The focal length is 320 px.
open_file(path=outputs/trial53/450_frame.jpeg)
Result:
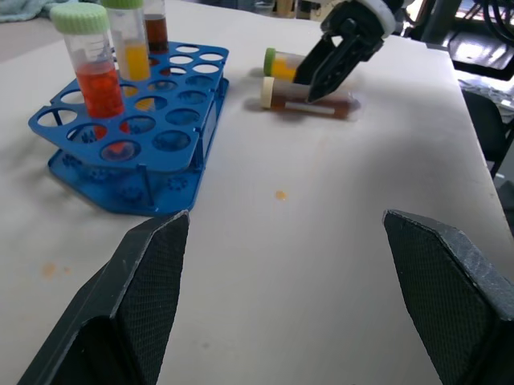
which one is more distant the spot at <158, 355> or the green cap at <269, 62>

green cap at <269, 62>

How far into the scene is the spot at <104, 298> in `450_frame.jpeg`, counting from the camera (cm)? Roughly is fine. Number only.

6

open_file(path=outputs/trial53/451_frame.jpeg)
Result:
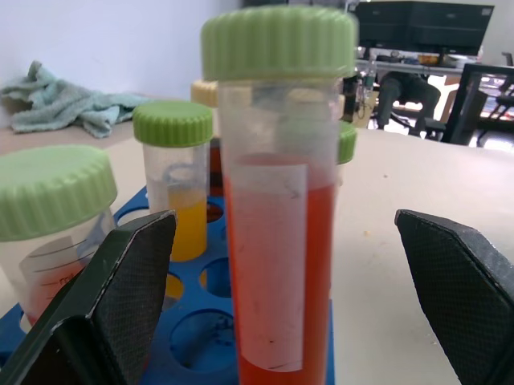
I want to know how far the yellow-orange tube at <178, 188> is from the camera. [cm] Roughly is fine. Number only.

14

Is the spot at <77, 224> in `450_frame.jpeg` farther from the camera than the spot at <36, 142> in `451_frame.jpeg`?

no

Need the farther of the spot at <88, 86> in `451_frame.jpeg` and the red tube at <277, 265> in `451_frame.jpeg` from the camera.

spot at <88, 86> in `451_frame.jpeg`

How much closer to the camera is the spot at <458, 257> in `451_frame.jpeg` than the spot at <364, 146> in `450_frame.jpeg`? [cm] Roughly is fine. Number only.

25

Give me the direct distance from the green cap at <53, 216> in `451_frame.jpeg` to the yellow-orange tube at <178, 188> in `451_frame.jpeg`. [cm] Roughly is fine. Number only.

7

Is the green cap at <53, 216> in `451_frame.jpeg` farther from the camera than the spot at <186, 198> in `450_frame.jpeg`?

no

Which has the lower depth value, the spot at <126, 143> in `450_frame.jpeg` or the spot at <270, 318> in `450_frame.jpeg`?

spot at <270, 318> in `450_frame.jpeg`

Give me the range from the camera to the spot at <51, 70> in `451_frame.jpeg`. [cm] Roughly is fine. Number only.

53

